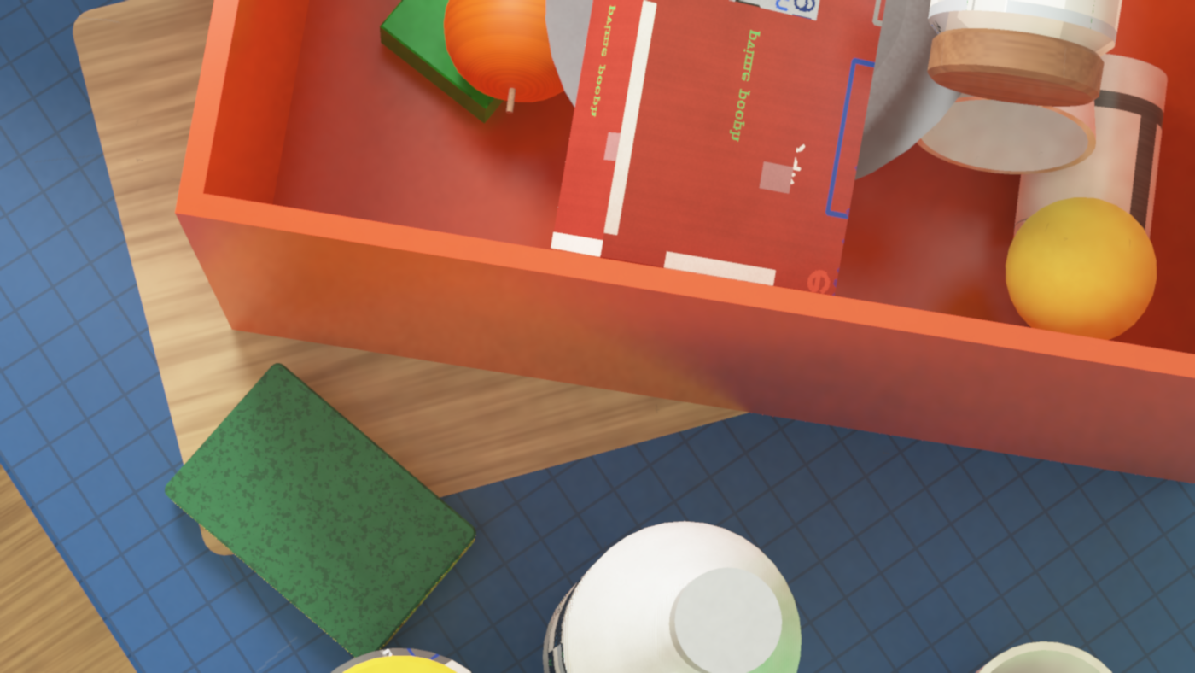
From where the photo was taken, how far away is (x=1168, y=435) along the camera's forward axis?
88.6 centimetres

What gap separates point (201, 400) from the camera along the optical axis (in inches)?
38.18

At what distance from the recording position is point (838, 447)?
3.231 feet

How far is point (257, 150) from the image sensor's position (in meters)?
0.895

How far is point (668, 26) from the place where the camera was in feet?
2.619

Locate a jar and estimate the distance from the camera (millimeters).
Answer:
(1023, 49), 806 millimeters

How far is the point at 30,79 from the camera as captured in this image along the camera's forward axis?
987mm

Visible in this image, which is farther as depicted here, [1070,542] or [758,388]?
[1070,542]

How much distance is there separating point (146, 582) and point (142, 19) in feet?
0.761

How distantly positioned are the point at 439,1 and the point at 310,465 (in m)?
0.196

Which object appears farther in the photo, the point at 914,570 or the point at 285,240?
the point at 914,570

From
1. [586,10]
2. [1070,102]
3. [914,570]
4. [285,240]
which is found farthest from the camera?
[914,570]

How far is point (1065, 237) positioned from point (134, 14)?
391 mm

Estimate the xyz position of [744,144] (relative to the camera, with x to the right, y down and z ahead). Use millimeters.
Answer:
(50, -65, 817)

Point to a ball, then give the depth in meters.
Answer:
[1081,269], 0.893 meters

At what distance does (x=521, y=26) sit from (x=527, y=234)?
105 millimetres

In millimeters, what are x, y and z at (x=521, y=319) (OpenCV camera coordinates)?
(-27, -6, 853)

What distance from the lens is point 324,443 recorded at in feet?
3.096

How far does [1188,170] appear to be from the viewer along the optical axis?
1011mm
